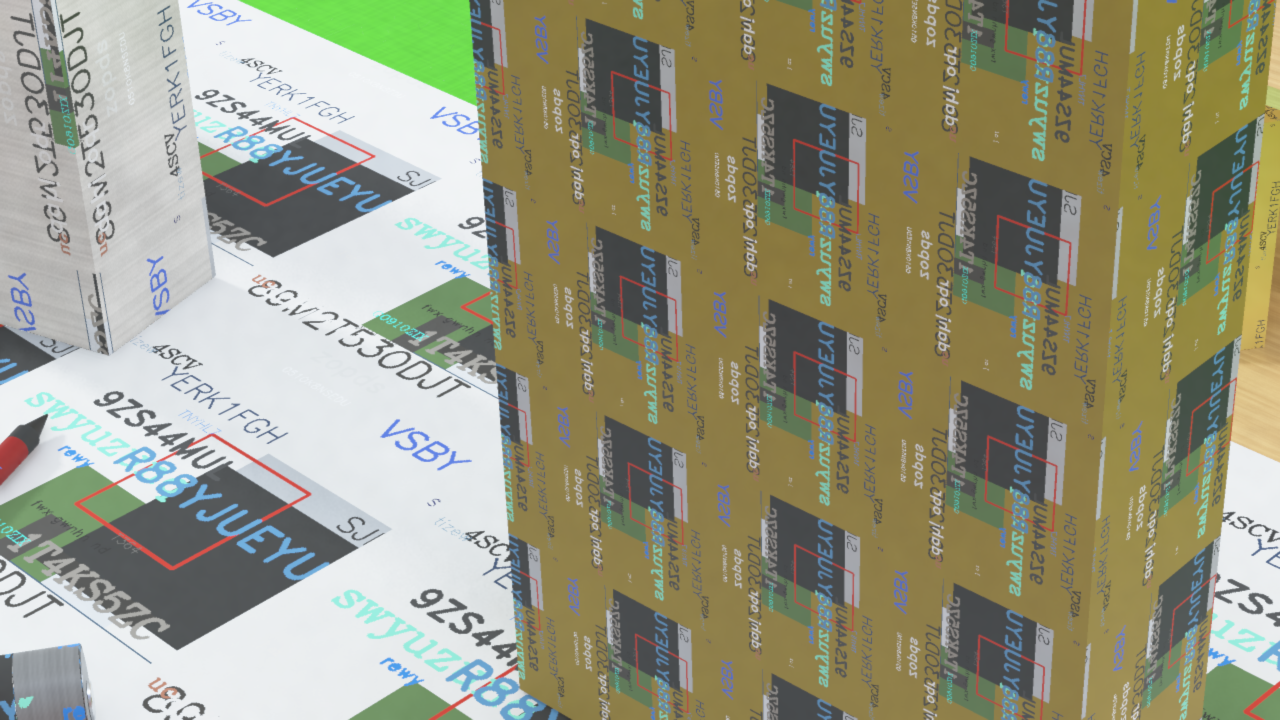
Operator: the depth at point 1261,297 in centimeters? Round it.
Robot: I'd say 205 centimetres.
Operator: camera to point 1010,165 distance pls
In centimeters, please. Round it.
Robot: Looks like 55 centimetres.
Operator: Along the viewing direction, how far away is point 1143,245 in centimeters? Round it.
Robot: About 55 centimetres.
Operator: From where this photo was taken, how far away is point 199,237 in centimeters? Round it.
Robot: 97 centimetres from the camera.
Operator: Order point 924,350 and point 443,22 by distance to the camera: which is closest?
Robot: Point 924,350 is closer.
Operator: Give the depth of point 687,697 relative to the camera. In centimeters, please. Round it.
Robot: I'd say 71 centimetres.
